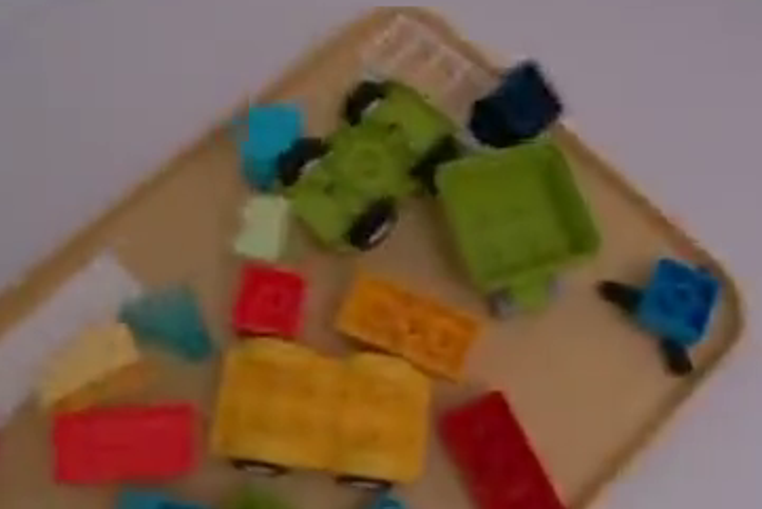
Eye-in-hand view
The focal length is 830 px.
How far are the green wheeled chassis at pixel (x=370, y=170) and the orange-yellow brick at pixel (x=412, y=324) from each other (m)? 0.082
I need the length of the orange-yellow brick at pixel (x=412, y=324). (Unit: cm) 6.5
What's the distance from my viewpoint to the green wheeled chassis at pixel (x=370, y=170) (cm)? 41.7
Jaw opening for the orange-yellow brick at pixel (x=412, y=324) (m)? 0.033
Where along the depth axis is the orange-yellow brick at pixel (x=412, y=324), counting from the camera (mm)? 394
